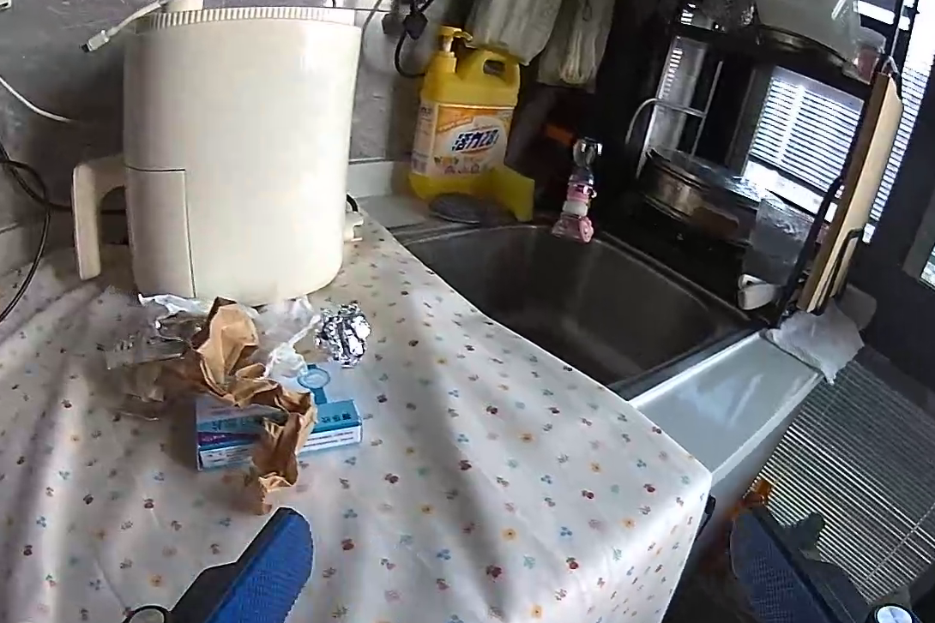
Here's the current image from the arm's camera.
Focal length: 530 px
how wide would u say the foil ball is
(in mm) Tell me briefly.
40 millimetres wide.
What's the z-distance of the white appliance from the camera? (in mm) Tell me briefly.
Close to 329 millimetres.
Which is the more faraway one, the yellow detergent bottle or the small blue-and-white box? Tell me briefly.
The more distant is the yellow detergent bottle.
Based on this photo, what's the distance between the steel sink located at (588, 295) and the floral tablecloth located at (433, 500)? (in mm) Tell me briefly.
I'd say 492 millimetres.
